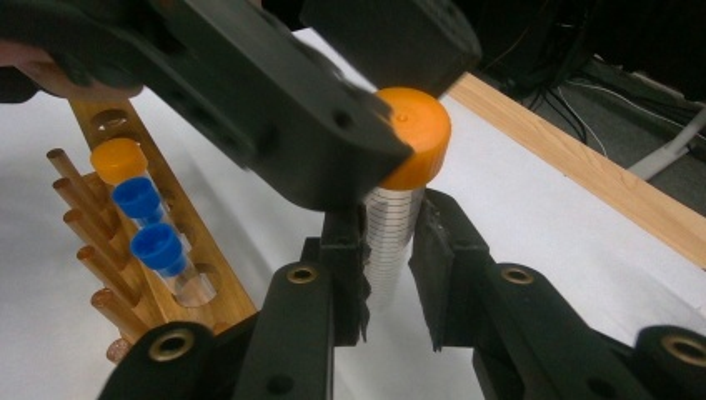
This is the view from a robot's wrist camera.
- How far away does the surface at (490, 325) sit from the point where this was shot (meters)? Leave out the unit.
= 0.071
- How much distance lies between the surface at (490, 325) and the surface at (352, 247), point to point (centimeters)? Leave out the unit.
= 3.1
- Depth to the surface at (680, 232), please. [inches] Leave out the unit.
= 13.7
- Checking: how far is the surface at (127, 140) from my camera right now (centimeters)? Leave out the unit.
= 17.0
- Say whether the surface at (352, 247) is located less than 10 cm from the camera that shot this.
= Yes.
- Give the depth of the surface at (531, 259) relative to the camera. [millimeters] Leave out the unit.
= 293
